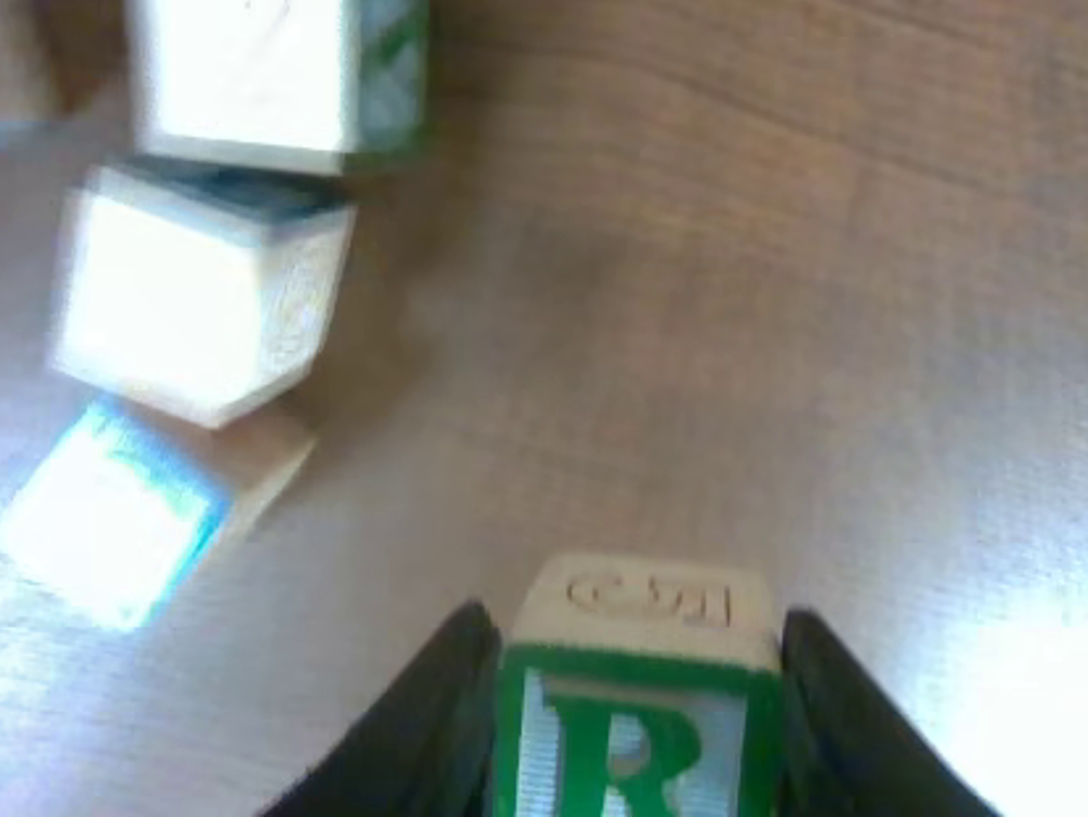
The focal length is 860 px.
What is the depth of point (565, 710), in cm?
7.5
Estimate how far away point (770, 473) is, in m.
0.15
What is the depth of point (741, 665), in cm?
7.5
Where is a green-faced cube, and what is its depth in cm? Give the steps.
Pixel: (280, 11)
Opposite edges: (136, 41), (422, 56)
Apparent span = √((422 − 136)² + (56 − 41)²) = 286 px
True span ≈ 3.9 cm
Depth = focal length × true span / apparent span = 860 × 3.9 / 286 = 11.7 cm
